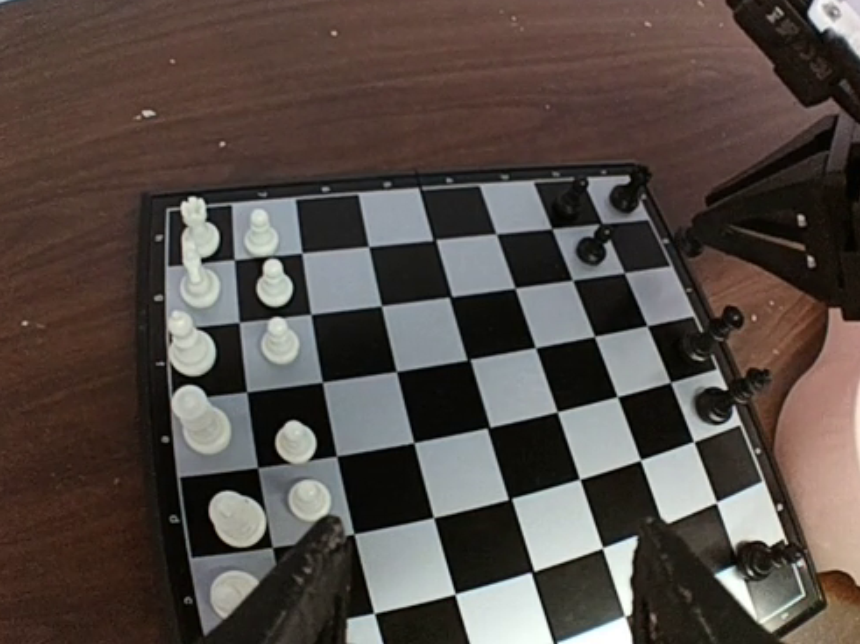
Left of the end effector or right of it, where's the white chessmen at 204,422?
left
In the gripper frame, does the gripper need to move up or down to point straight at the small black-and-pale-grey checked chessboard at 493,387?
down
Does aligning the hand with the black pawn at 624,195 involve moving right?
Yes
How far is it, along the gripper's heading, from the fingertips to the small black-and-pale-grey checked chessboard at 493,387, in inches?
5.4
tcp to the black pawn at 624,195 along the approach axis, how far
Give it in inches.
9.6
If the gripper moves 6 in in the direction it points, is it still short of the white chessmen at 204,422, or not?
No
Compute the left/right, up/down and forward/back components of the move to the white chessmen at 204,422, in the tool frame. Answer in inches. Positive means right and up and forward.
(-4.2, -2.1, 3.4)
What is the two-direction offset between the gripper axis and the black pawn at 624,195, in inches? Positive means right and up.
(2.9, -0.9)
